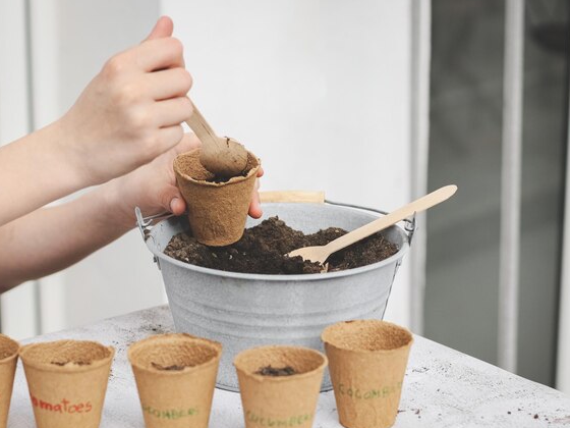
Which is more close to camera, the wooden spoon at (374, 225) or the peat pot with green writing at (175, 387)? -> peat pot with green writing
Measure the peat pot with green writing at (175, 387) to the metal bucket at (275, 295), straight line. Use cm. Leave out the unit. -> 11.1
